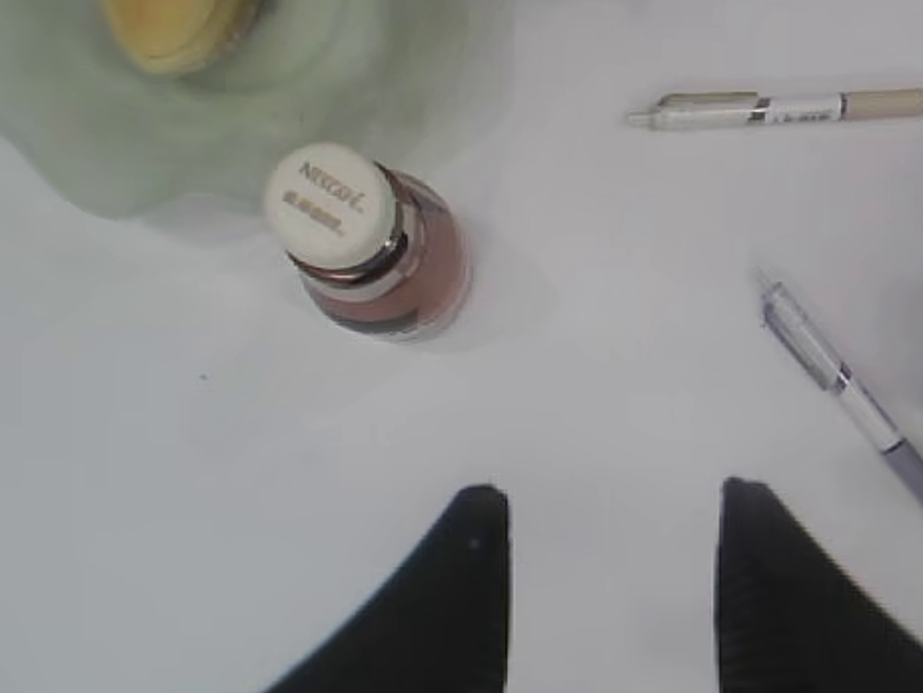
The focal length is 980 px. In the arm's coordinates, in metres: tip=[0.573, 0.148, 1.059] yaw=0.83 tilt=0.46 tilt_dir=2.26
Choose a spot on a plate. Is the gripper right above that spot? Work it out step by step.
Plate: pixel (352, 40)
Where the gripper would land: (555, 434)
Offset right in the image ≈ -0.089 m
Offset up in the image ≈ 0.167 m
Image right, in the arm's axes = (cos(yaw), sin(yaw)) = (cos(0.83), sin(0.83)) = (0.675, 0.738)
Image up, in the arm's axes = (-sin(yaw), cos(yaw)) = (-0.738, 0.675)
Move = offset right × image right + offset up × image up = -0.089 × (0.675, 0.738) + 0.167 × (-0.738, 0.675) = (-0.183, 0.047) m
Target = tip + move = (0.573, 0.148) + (-0.183, 0.047) = (0.390, 0.195) m
Length of the move = √((-0.183)² + 0.047²) = 0.189 m
Lined up (within 0.02 m)? 0.189 ≥ 0.02, so no
